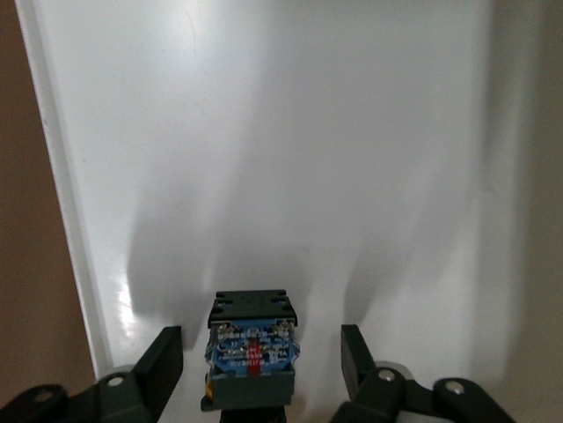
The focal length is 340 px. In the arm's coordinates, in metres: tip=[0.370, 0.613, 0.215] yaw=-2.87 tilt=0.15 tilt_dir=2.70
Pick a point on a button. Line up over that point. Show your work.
Button: at (253, 351)
Going straight down, the gripper lands at: (261, 336)
Error right in the picture ≈ -0.005 m
Error up in the picture ≈ 0.013 m (as if seen from straight overhead; perspective puts the point's pixel below the landing spot)
Picture right, in the arm's axes = (cos(yaw), sin(yaw)) = (cos(-2.87), sin(-2.87)) = (-0.963, -0.268)
Picture up, in the arm's axes = (-sin(yaw), cos(yaw)) = (0.268, -0.963)
Move = error right × picture right + error up × picture up = -0.005 × (-0.963, -0.268) + 0.013 × (0.268, -0.963) = (0.008, -0.011) m
Goal = tip + move = (0.370, 0.613) + (0.008, -0.011) = (0.378, 0.602) m
Distance to move = √(0.008² + (-0.011)²) = 0.014 m
Lined up before the move (within 0.02 m)? 0.014 < 0.02, so yes
